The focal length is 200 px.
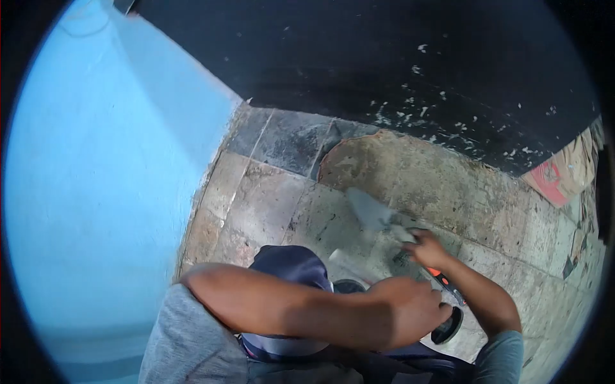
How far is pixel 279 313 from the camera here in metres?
0.175

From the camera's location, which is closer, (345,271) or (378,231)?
(345,271)

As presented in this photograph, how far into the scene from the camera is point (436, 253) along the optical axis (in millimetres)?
363

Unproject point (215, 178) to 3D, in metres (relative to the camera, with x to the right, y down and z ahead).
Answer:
(-0.472, -0.078, 0.924)

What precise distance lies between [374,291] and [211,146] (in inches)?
37.41

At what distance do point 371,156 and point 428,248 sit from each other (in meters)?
0.397

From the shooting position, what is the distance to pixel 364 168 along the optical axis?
2.219 ft

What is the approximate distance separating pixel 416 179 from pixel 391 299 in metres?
0.547

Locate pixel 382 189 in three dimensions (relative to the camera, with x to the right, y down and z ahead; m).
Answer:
(0.251, -0.014, 0.643)

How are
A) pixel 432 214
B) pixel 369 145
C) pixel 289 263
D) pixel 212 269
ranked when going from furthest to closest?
1. pixel 369 145
2. pixel 432 214
3. pixel 289 263
4. pixel 212 269

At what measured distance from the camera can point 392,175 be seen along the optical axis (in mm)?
640

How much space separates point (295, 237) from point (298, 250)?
37.9 cm

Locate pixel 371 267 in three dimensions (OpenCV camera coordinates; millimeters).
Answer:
(206, 241, 598)

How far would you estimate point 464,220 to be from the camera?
520 millimetres

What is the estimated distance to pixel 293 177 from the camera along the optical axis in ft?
2.510

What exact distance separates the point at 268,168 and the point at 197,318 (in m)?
0.706

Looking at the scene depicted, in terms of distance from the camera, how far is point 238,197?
84.7cm

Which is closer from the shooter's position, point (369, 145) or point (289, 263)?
point (289, 263)

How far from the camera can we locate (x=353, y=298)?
0.568 ft

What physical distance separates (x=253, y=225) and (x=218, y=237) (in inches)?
8.47

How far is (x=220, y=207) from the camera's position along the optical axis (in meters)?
0.874

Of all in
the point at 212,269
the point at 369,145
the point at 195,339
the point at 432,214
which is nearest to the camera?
the point at 195,339
